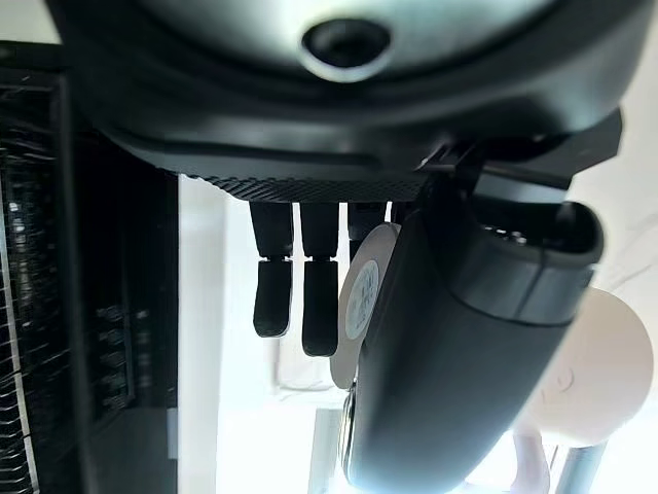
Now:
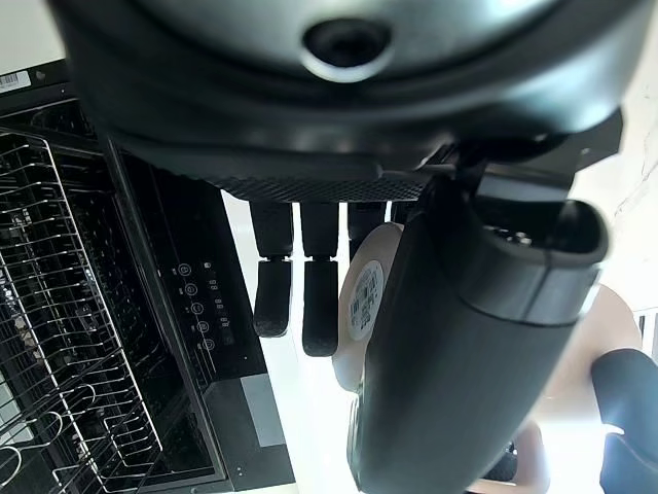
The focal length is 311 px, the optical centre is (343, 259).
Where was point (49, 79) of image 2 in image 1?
[17, 62]
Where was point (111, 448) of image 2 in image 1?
out of view
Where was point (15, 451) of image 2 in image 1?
out of view
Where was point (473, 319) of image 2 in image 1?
on the gripper
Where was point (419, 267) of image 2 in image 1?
on the gripper
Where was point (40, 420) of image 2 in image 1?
out of view
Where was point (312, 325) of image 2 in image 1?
on the gripper
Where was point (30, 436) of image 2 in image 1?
out of view
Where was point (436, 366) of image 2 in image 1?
on the gripper
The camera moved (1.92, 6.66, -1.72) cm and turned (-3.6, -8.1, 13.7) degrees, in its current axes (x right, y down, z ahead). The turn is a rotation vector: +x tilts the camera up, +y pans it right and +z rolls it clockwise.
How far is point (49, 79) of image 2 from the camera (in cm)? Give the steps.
In image 1: (17, 62)
Lens distortion: too large to triangulate
Estimated depth ≈ 33.7 cm
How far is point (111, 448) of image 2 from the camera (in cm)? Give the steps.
In image 1: out of view, so can't triangulate
Estimated depth ≈ 46.0 cm
